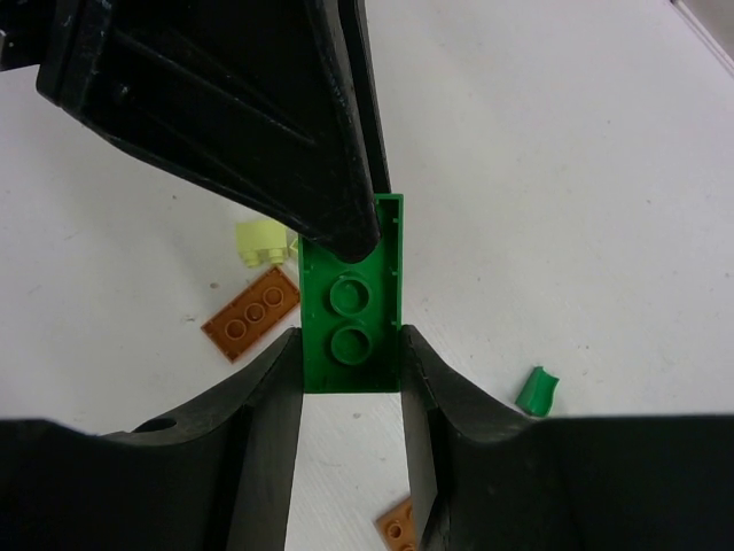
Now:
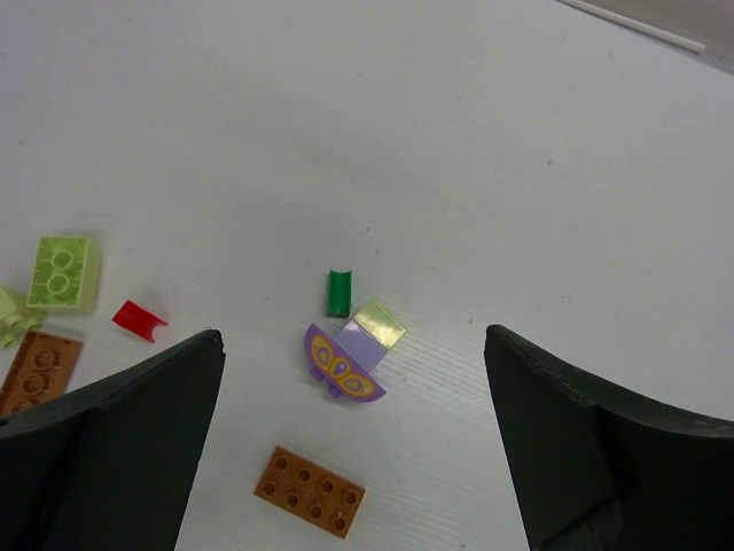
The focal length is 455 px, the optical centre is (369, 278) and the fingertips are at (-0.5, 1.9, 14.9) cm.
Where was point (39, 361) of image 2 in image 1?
[268, 294]
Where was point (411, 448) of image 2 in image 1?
out of view
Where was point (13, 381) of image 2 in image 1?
[240, 299]
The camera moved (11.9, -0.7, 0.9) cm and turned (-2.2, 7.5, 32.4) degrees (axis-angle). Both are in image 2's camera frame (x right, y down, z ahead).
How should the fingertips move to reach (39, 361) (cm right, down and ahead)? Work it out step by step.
Same point in image 1: (268, 294)
Lens distortion: small
Without the rotation = (268, 294) rotated by (2.2, -7.5, -32.4) degrees = (228, 348)
Disparity in x = 228 − 39 = 189 px
Pixels from centre = 228 − 369 = -141 px
Depth = (focal length × move right − pixels from centre × move ahead) / disparity = (455 × 11.9 − (-141) × 0.9) / 189 = (5414.5 − (-126.9)) / 189 = 5541.4 / 189 = 29.3 cm
Right of the camera ≈ -21.6 cm
Down from the camera ≈ 5.4 cm
Offset = (right, down, depth) − fingertips = (-21.6, 5.4, 29.3) − (-0.5, 1.9, 14.9) = (-21.1, 3.5, 14.4) cm
Would the fingertips close on that exact spot? no
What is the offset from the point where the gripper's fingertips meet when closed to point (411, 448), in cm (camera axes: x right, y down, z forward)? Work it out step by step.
Same point in image 1: out of view, so can't triangulate
Depth by eye ≈ 30.2 cm
Right of the camera = (x − centre x) × depth / focal length = (411 − 369) × 30.2 / 455 = 2.8 cm
Down from the camera = (y − centre y) × depth / focal length = (448 − 278) × 30.2 / 455 = 11.3 cm
Offset = (right, down, depth) − fingertips = (2.8, 11.3, 30.2) − (-0.5, 1.9, 14.9) = (3.3, 9.4, 15.3) cm
Would the fingertips close on that exact spot? no
